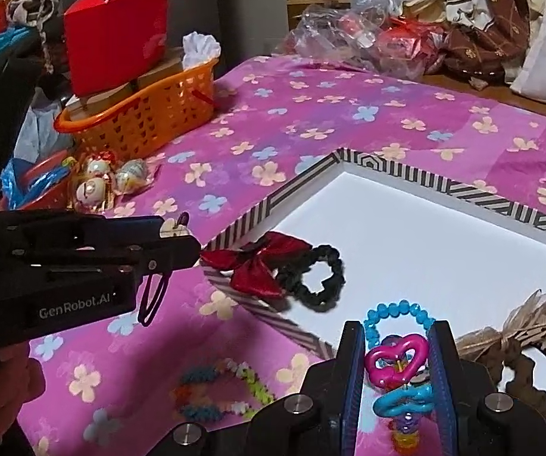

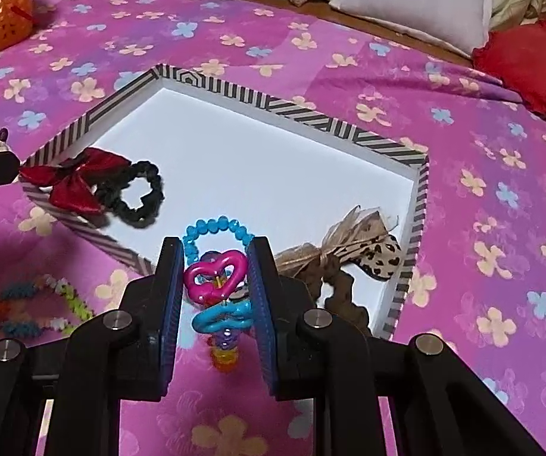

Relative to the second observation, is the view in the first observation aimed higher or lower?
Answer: higher
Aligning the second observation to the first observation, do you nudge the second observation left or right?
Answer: right
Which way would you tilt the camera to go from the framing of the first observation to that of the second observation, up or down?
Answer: down
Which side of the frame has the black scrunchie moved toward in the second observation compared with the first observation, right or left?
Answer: left
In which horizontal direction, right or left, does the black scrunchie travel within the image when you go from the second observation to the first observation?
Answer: right
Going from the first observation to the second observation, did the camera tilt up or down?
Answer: down
